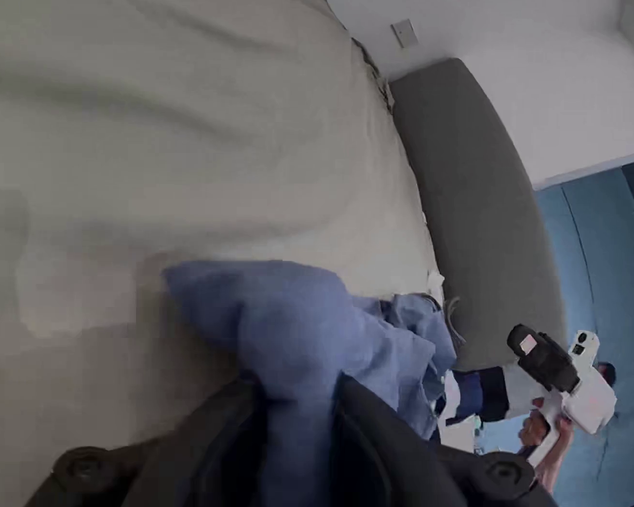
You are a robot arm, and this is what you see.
The depth of the surface at (346, 71) is 56 cm.
The depth of the surface at (220, 33) is 16 cm.
The depth of the surface at (290, 64) is 27 cm.
The depth of the surface at (420, 144) is 119 cm.
The depth of the surface at (452, 172) is 108 cm.
The depth of the surface at (460, 151) is 107 cm.
